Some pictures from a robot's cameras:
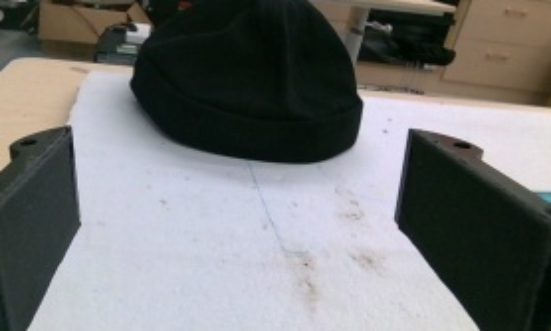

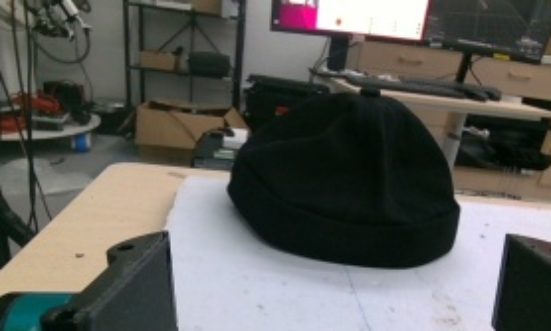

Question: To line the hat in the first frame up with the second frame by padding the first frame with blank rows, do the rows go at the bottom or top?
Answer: top

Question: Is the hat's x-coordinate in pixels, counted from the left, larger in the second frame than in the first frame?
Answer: yes

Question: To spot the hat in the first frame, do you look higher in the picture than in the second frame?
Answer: yes

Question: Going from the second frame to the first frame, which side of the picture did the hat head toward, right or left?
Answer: left

